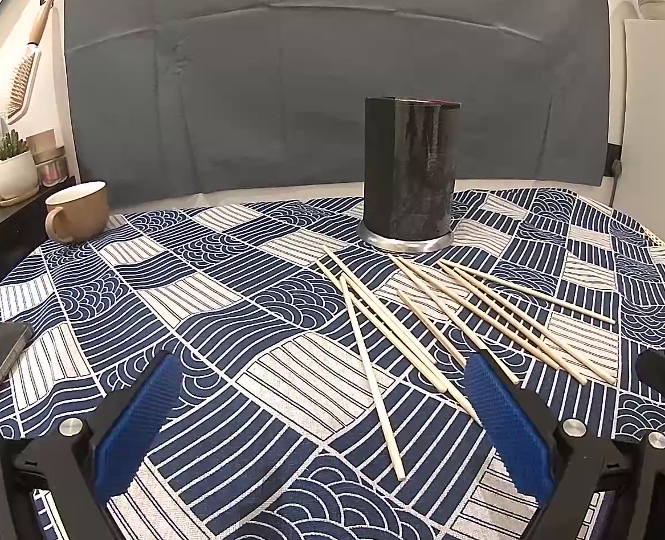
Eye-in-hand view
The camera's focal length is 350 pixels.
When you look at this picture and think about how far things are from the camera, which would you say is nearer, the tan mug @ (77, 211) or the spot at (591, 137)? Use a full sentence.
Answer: Comparing how far the tan mug @ (77, 211) and the spot at (591, 137) are from the camera, the nearer is the tan mug @ (77, 211).
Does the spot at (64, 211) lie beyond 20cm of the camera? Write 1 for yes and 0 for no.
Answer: 1
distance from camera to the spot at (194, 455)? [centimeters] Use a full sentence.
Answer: The distance from the camera to the spot at (194, 455) is 15.9cm.
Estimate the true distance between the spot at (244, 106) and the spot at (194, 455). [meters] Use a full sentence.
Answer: Going straight from the spot at (244, 106) to the spot at (194, 455) covers 0.513m.
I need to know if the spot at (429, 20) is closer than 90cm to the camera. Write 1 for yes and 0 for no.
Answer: 1
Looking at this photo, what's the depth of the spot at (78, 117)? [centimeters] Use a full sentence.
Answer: The spot at (78, 117) has a depth from the camera of 45.9cm.
